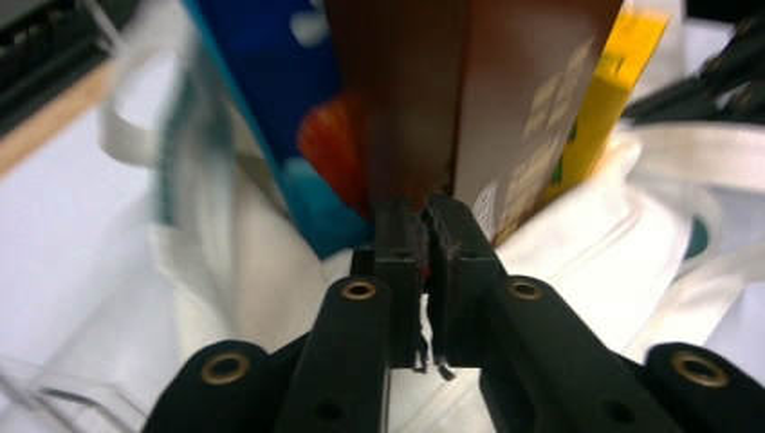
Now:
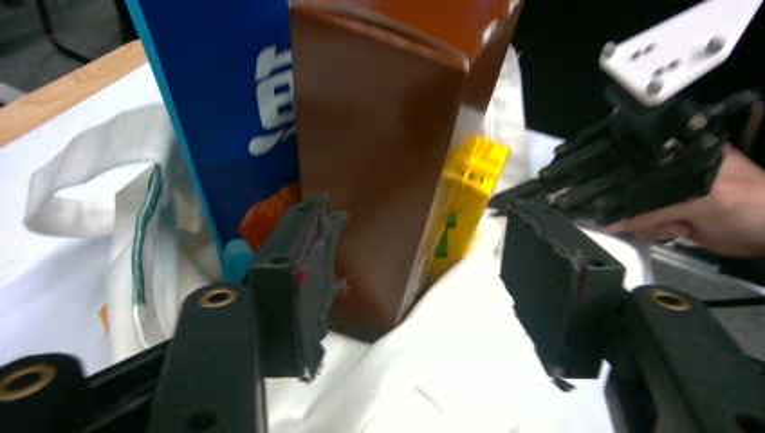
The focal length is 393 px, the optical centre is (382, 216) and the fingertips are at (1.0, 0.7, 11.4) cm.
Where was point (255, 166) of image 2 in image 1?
[303, 60]
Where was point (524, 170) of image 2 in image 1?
[676, 66]
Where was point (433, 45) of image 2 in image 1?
out of view
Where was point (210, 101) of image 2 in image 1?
out of view
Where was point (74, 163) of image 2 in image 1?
[111, 69]
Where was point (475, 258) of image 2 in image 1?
[595, 185]
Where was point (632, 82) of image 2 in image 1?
out of view
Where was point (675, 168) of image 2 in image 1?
out of view
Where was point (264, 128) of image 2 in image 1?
[310, 4]
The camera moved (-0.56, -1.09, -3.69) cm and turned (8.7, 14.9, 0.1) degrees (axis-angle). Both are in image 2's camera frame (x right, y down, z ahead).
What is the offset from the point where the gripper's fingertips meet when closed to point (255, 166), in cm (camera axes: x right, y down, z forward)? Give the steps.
Match in image 1: (303, 60)
Lens distortion: small
Corrected for the turn = (303, 60) rotated by (-8.7, -14.9, -0.1) degrees = (195, 115)
Shift in x = 195 - 255 = -60 px
Pixels from centre = 195 - 382 = -187 px
Depth = (focal length * move right - pixels from centre * move ahead) / shift = (393 * (-0.56) - (-187) * (-3.69)) / (-60) = (-220.08 - 690.03) / (-60) = -910.11 / (-60) = 15.2 cm
Right of the camera = (x - centre x) * depth / focal length = (255 - 382) * 15.2 / 393 = -4.9 cm
Down from the camera = (y - centre y) * depth / focal length = (166 - 216) * 15.2 / 393 = -1.9 cm
From the fingertips = (right, down, depth) - fingertips = (-4.9, -1.9, 15.2) - (1.0, 0.7, 11.4) = (-5.9, -2.6, 3.8) cm
Is that point where the fingertips would close? no
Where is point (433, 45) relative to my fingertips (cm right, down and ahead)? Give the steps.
Match in image 1: out of view, so can't triangulate
Estimated depth ≈ 9.7 cm
Right of the camera = (x - centre x) * depth / focal length = (433 - 382) * 9.7 / 393 = 1.3 cm
Down from the camera = (y - centre y) * depth / focal length = (45 - 216) * 9.7 / 393 = -4.2 cm
From the fingertips = (right, down, depth) - fingertips = (1.3, -4.2, 9.7) - (1.0, 0.7, 11.4) = (0.3, -4.9, -1.7) cm
Is that point where the fingertips would close? no
